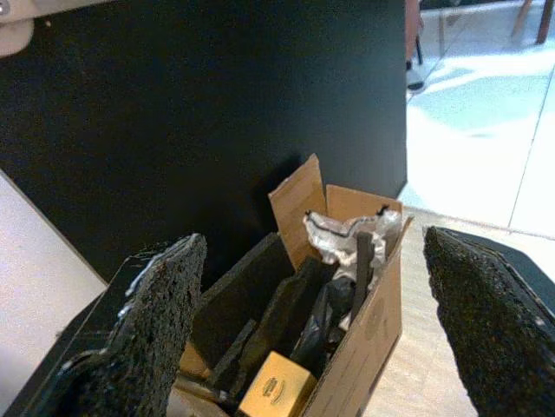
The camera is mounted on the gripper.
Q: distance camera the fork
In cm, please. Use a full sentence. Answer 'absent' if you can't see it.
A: absent
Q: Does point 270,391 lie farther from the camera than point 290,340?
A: No.
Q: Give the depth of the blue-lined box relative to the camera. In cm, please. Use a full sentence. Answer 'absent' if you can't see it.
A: absent
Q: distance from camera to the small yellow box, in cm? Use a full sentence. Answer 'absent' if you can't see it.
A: The camera's distance to the small yellow box comes out to 51.5 cm.
